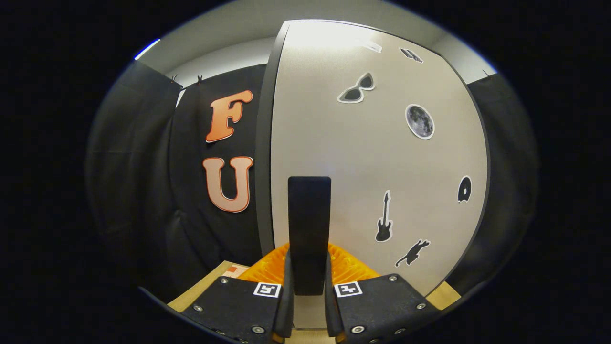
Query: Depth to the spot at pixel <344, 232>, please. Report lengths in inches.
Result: Approximately 6.1 in.
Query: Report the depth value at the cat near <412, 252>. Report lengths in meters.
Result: Estimated at 0.146 m.
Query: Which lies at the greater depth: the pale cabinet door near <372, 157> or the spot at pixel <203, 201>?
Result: The spot at pixel <203, 201> is farther.
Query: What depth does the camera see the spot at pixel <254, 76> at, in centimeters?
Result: About 69.8 cm from the camera.
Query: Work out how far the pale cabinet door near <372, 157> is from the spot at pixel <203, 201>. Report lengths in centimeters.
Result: ~88.4 cm
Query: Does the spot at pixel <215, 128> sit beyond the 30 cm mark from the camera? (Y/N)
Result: Y
